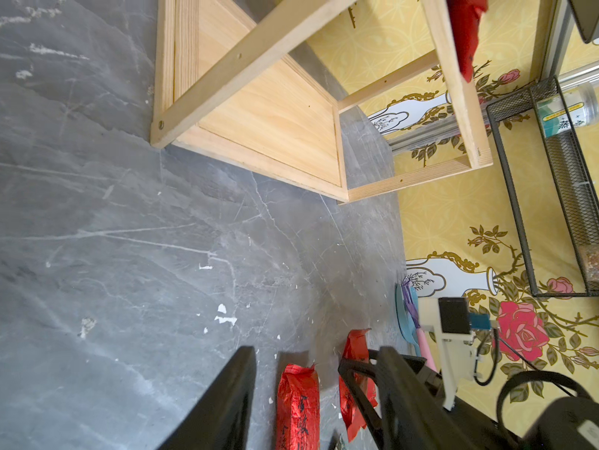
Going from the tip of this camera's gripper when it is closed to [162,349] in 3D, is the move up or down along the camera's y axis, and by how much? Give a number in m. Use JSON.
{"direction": "down", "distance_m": 0.038}

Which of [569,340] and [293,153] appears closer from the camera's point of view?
[293,153]

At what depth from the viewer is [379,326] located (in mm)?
495

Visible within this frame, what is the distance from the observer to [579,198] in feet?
1.58

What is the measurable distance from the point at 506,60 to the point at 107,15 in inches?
29.01

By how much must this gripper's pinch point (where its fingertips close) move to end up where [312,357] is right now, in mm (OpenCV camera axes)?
(12, 111, 229)

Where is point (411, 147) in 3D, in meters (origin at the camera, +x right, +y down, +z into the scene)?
(0.371, -0.241, 0.805)

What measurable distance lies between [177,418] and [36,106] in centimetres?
21.7

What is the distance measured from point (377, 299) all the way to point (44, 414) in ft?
1.56

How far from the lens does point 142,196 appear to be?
0.653ft

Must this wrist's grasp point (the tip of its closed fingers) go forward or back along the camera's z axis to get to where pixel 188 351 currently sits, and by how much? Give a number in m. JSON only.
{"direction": "forward", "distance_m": 0.112}

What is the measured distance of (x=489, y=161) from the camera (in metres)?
0.30

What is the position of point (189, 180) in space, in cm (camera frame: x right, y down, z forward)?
(-9.9, -3.8, 23.1)

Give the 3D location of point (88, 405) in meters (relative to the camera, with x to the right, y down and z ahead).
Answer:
(-0.126, 0.101, 0.159)

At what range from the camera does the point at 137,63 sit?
0.21 m

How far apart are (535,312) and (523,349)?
86 mm

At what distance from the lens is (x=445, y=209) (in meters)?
0.72

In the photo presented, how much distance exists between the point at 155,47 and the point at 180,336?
0.23 meters

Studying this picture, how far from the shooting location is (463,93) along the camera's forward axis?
0.547ft

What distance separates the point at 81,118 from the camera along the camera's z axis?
0.18m

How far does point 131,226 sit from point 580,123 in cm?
80.6

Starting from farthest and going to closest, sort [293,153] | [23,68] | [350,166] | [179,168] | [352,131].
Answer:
[352,131], [350,166], [293,153], [179,168], [23,68]

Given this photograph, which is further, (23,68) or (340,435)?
(340,435)

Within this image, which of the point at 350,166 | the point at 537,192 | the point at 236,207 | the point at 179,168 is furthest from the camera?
the point at 537,192

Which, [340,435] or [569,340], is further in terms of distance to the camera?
[569,340]

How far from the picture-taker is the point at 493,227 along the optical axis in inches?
25.35

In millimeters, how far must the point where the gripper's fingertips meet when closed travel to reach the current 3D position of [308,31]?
135
